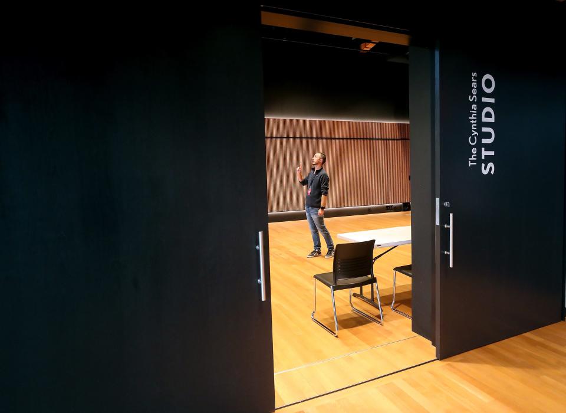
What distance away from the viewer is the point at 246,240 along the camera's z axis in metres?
2.23

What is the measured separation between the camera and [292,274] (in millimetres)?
5492

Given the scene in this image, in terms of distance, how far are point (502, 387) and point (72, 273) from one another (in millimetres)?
2862

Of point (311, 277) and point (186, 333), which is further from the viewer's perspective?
point (311, 277)

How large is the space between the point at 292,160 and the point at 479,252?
25.4ft

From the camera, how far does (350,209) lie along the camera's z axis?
38.2ft

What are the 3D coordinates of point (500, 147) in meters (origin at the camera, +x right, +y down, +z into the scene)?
(1.88, -0.51, 3.14)

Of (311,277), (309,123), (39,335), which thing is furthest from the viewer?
(309,123)

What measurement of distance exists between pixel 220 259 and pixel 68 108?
1.11 meters

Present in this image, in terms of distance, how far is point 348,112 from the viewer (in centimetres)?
1080

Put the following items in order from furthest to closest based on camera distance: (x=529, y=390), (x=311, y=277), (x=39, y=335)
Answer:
(x=311, y=277) → (x=529, y=390) → (x=39, y=335)

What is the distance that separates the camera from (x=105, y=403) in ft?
6.35

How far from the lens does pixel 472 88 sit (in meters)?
2.96

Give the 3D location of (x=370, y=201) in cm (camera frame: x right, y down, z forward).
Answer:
(287, -16, 1193)

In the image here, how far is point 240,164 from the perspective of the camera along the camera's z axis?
2188 mm

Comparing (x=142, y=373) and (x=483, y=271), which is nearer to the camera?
(x=142, y=373)

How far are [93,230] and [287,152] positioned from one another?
8803 millimetres

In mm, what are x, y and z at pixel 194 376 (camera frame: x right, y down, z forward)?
(-516, 996, 2131)

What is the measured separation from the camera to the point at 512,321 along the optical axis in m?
3.34

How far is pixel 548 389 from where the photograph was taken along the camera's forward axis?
253cm

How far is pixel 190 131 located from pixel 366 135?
10.1 metres

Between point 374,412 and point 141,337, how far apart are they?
5.01 ft

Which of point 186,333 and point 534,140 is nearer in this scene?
point 186,333
